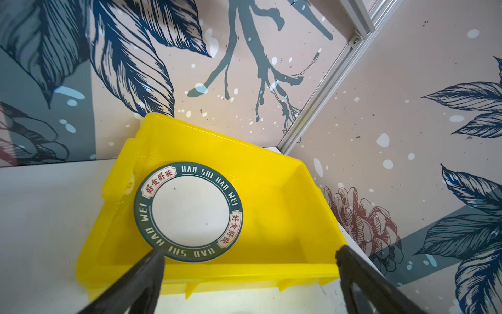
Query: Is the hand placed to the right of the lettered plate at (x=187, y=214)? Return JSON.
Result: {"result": true}
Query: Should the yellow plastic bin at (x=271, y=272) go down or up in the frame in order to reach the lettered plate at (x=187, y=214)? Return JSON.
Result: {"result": "up"}
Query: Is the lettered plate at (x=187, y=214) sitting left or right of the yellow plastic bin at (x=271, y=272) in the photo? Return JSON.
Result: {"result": "left"}
